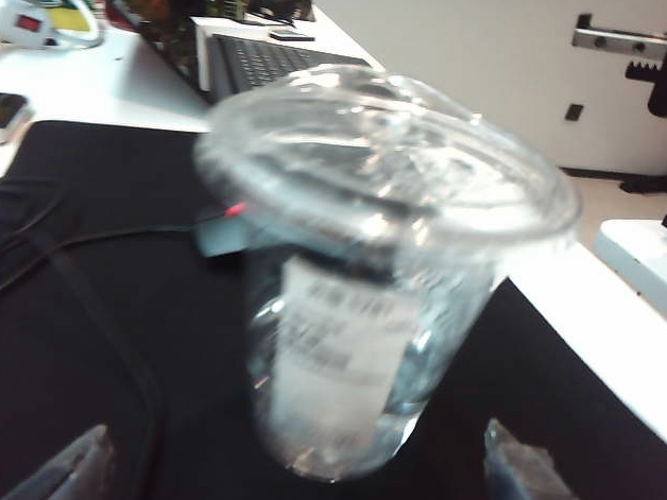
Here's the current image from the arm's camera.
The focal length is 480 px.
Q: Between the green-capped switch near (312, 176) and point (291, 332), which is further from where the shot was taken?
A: Not found
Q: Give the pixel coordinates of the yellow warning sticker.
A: Not in the image
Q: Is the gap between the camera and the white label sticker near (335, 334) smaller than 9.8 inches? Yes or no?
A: Yes
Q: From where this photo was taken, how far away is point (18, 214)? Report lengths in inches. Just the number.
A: 9.7
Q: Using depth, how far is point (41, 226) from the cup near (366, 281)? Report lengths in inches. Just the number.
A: 8.1
